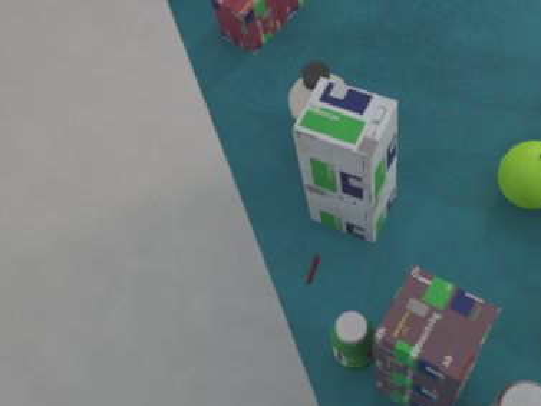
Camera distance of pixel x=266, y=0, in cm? about 91.4 cm
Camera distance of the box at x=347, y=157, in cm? about 65.8 cm
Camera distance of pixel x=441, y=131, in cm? about 86.3 cm
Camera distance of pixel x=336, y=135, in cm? about 65.3 cm
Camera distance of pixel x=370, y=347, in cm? about 69.5 cm
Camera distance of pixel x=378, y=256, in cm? about 79.9 cm
